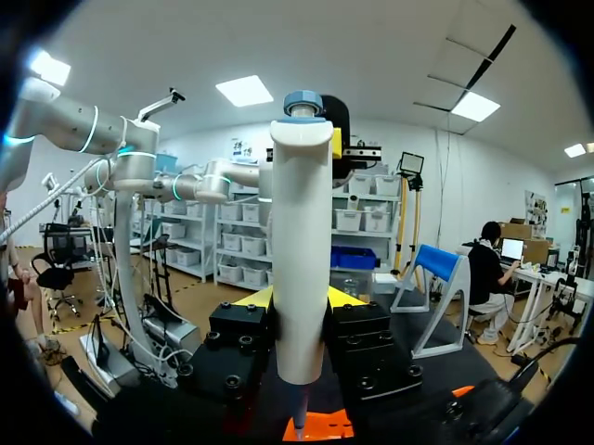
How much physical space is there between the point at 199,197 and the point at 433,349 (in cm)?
97.5

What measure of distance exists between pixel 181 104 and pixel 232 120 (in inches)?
38.31

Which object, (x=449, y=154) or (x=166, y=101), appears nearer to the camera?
(x=166, y=101)

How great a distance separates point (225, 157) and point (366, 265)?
276.9cm

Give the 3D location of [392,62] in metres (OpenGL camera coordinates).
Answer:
(0.897, 1.515, -1.320)

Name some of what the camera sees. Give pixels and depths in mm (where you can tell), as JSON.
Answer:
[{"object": "pipette", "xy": [302, 213], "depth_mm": 107}, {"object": "orange bin", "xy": [320, 431]}]

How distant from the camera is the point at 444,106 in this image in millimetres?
1749

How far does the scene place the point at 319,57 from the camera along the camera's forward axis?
1448 millimetres

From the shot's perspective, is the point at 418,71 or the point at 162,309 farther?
the point at 418,71

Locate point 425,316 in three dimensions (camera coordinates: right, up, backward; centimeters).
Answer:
(45.6, -36.7, -54.0)

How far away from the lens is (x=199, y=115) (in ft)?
8.749

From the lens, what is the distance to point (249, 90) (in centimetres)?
202.5

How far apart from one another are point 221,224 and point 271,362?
290.3cm

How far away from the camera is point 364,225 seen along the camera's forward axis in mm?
2188

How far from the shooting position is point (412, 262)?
60.4 centimetres

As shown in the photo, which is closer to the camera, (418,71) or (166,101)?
(166,101)

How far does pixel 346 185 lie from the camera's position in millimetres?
2359

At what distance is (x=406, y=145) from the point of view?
2491mm
